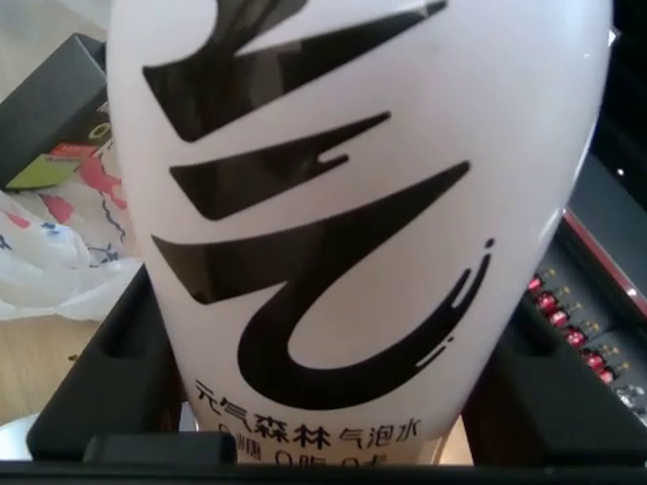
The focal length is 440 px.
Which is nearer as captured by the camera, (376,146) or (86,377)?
(376,146)

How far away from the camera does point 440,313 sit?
0.214 ft

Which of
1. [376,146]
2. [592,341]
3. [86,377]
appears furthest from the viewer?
[592,341]

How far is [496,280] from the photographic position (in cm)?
6.6

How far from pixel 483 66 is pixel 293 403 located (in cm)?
5.5

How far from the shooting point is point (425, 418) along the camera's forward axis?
0.079 m

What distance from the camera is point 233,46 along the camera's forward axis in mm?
47

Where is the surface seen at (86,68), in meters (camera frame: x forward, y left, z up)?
(0.213, 0.120, 0.089)

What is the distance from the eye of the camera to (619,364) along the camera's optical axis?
1.778 m

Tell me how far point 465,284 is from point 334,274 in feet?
0.063

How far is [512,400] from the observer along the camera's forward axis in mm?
77

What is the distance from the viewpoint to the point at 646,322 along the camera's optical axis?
1.777 m

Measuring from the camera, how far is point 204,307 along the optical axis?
0.209 feet

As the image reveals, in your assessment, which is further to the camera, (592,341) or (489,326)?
(592,341)

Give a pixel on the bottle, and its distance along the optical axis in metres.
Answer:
[364,202], 0.053 metres

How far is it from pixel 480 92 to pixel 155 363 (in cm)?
6.7

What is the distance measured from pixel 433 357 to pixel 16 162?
0.251m

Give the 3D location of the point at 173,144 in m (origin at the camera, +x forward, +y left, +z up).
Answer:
(0.052, 0.018, 0.012)
